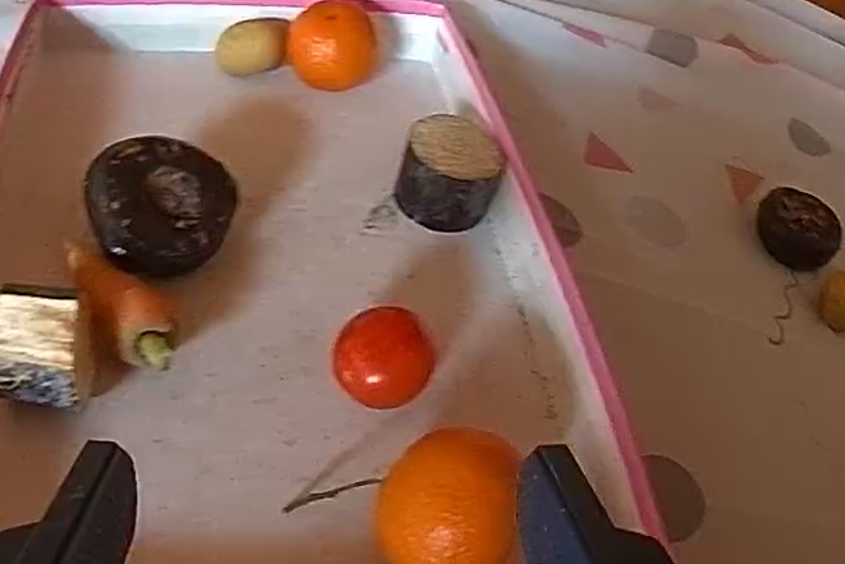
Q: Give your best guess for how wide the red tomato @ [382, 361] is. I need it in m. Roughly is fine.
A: 0.03 metres
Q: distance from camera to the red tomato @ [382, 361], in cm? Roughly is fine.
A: 21 centimetres
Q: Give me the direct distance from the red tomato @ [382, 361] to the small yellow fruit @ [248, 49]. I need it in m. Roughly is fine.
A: 0.17 metres
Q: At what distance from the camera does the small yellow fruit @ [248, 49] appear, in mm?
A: 323 millimetres
